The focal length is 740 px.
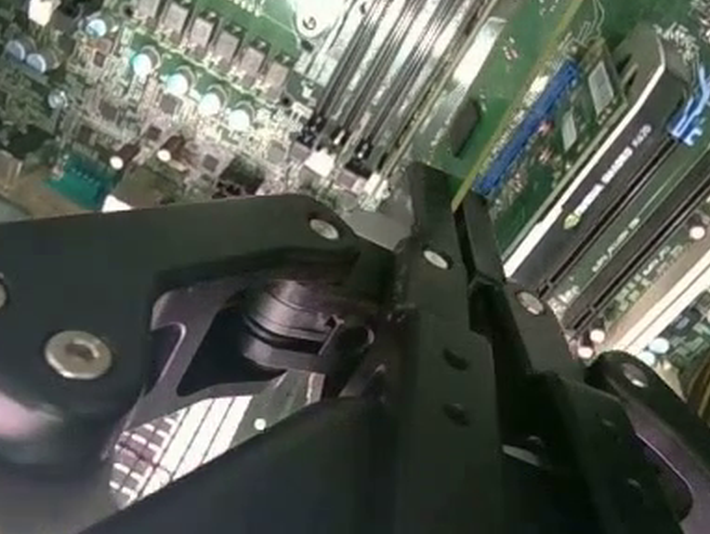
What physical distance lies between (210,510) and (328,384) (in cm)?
4.7

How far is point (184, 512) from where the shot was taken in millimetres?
68

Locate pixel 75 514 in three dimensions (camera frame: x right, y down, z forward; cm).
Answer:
(-2.6, 2.3, 7.1)

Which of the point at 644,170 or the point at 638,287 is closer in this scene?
the point at 644,170

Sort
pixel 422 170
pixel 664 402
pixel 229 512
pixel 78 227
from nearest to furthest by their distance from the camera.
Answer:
pixel 229 512, pixel 78 227, pixel 664 402, pixel 422 170

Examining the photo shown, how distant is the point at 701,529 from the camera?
4.05 inches

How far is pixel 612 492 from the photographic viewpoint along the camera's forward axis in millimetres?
83

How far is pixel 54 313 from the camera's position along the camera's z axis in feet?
0.255

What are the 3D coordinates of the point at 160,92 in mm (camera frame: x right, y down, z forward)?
(-76, -68, 289)

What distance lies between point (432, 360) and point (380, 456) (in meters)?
0.017

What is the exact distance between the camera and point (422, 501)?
0.231 feet

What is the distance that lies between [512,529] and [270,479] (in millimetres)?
24

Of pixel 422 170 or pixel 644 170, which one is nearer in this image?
pixel 422 170

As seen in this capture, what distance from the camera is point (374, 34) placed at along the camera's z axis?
257 mm

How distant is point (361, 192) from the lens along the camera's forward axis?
29.2cm

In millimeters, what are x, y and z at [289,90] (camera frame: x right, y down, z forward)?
(-25, -66, 277)

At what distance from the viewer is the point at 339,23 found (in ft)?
0.833

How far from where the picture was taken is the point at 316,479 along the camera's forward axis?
3.04 inches

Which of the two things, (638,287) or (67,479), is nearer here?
(67,479)

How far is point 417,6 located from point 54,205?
0.167m

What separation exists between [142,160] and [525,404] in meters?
0.238

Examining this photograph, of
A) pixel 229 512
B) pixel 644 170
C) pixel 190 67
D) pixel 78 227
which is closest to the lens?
pixel 229 512

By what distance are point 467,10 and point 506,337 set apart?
6.33 inches
